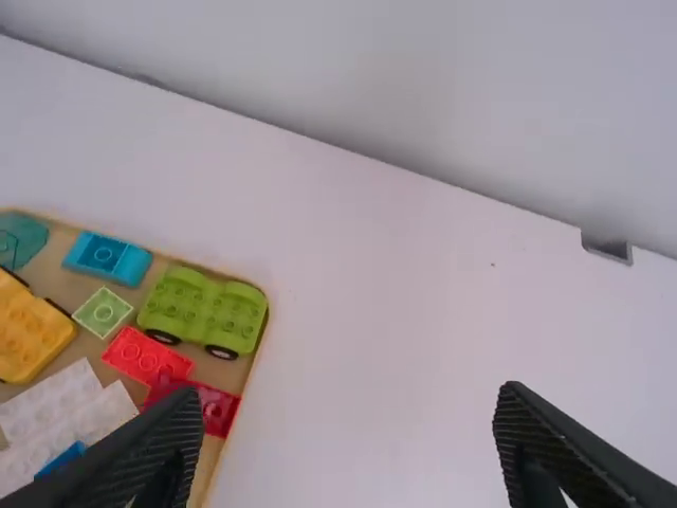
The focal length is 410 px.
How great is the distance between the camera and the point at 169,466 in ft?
0.26

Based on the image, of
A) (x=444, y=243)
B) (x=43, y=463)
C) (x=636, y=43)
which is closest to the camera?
(x=43, y=463)

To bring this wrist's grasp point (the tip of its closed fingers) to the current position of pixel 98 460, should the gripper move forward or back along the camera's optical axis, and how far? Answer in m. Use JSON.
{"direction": "back", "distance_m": 0.034}

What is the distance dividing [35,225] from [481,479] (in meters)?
0.45

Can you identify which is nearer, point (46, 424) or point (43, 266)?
point (46, 424)

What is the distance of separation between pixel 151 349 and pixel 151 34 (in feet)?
1.10

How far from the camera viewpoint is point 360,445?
342 millimetres

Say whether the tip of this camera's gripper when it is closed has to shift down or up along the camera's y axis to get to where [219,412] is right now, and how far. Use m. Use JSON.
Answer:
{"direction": "down", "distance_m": 0.087}

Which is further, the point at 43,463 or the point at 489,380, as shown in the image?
the point at 489,380

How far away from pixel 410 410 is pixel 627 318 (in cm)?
27.7

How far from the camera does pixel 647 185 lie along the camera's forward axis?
0.45m

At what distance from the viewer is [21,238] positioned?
13.82 inches

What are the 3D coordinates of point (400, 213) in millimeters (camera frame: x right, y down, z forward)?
(58, -49, 457)

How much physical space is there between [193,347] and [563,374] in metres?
0.35

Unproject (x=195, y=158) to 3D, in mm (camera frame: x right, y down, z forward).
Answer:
(-162, -106, 437)

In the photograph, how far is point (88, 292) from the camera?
1.134 feet

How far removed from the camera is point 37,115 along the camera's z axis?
0.42 m

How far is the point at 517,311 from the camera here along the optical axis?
42.9 centimetres

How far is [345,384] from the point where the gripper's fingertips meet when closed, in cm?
27.7

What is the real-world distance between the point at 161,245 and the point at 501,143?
1.206ft

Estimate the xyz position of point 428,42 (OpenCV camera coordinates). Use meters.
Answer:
(0.074, -0.196, 0.375)

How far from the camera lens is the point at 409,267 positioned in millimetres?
428

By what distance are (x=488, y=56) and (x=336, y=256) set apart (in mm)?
232

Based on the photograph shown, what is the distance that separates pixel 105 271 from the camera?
339mm

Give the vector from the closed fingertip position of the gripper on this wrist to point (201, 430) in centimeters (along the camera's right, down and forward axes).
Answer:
(-3.5, 0.6, 0.1)

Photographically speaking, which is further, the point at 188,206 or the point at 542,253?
the point at 542,253

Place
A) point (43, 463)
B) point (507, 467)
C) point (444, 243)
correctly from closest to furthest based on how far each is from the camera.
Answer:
1. point (507, 467)
2. point (43, 463)
3. point (444, 243)
